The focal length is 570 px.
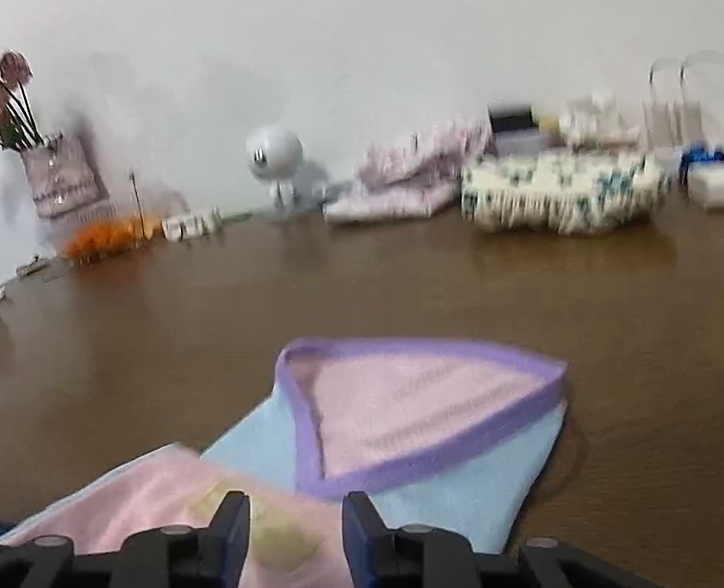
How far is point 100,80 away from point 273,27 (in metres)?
0.393

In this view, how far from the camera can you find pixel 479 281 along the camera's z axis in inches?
16.11

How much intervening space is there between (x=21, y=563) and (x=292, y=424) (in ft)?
0.644

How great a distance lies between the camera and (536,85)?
0.687 metres

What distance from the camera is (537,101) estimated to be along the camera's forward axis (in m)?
0.696

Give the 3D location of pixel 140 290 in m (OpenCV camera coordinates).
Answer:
(-0.252, -0.008, 0.621)

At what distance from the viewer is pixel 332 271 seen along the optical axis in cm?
51.0

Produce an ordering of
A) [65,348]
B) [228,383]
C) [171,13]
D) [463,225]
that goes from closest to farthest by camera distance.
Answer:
[228,383] → [65,348] → [463,225] → [171,13]

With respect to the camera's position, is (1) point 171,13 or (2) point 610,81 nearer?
(2) point 610,81

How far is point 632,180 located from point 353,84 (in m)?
0.473

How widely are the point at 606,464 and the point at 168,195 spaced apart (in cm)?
95.4

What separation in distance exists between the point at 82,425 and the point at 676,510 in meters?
0.333

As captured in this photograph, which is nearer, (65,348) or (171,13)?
(65,348)

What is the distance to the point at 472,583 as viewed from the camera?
7.5 centimetres

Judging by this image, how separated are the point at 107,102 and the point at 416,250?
2.536 feet

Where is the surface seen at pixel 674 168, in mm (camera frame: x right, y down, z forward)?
(366, -156, 588)

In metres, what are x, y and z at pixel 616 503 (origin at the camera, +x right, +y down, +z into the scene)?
(0.093, 0.071, 0.181)

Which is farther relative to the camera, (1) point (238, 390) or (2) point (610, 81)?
(2) point (610, 81)

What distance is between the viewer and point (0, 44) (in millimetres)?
1020

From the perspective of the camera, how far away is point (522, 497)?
0.193m

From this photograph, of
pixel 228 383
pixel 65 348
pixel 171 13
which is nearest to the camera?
pixel 228 383

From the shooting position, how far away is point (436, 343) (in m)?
0.308

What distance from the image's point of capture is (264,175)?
0.792m
